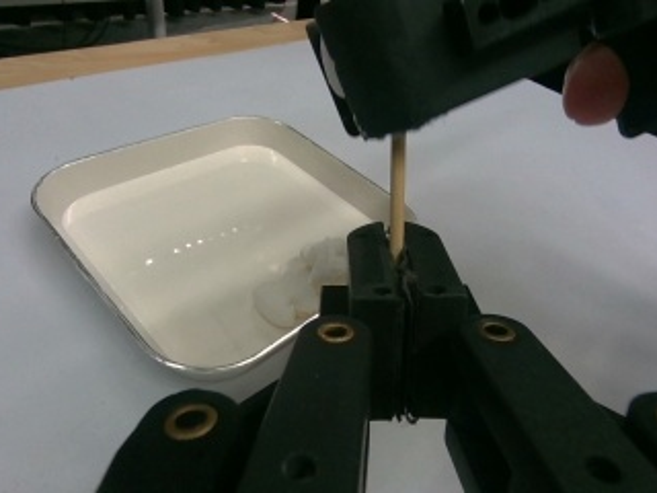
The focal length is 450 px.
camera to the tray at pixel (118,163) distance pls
About 9.7 inches.
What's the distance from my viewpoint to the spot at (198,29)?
About 78.8 inches.
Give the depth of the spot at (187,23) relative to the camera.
About 80.0 inches.
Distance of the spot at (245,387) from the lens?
About 6.9 inches.
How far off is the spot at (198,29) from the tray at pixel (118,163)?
About 80.1 inches.
